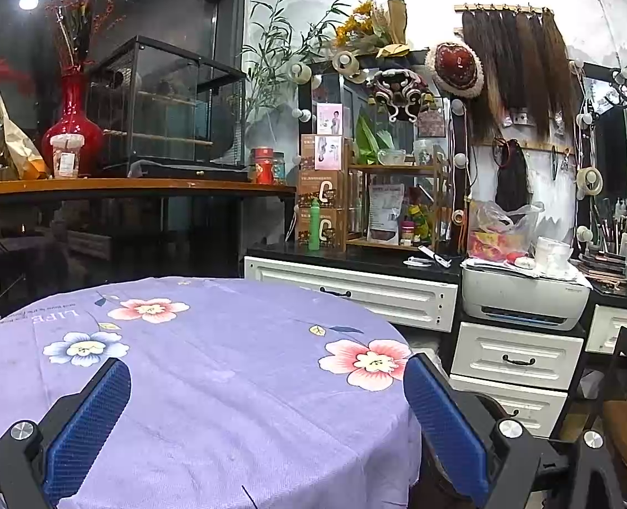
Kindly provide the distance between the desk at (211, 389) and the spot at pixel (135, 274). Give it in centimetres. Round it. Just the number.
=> 174
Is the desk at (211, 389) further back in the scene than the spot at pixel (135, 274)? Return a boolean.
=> False
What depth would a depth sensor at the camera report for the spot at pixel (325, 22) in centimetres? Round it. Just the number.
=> 135
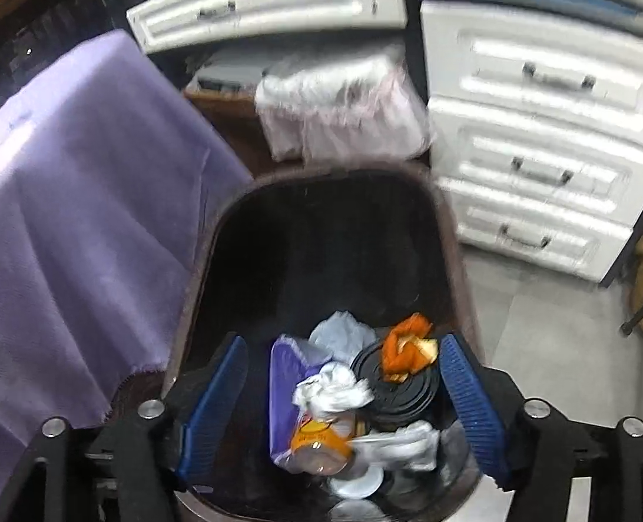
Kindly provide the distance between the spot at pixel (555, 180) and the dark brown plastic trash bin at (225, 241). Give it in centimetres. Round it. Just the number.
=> 54
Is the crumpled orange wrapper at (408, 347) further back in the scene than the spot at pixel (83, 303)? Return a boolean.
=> True
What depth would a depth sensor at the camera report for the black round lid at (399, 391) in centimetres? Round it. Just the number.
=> 31
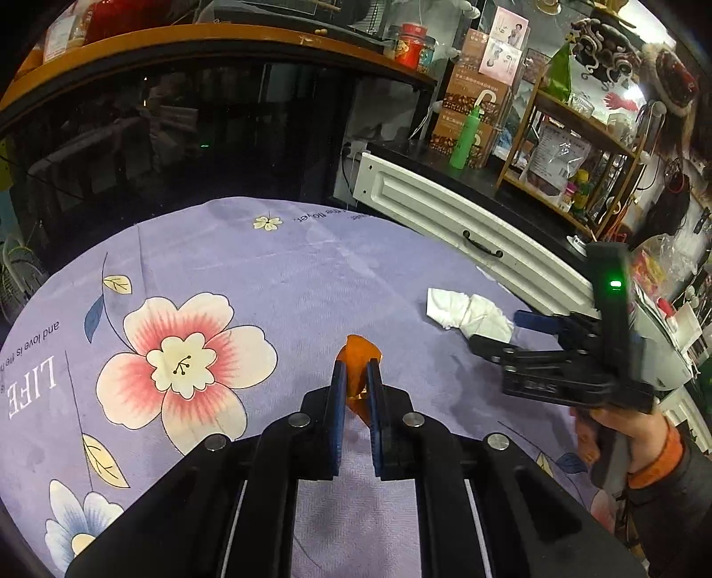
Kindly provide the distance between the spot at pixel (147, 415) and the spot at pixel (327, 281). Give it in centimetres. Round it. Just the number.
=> 22
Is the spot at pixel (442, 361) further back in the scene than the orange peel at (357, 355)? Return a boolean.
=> True
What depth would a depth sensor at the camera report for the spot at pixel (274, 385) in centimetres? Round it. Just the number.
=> 20
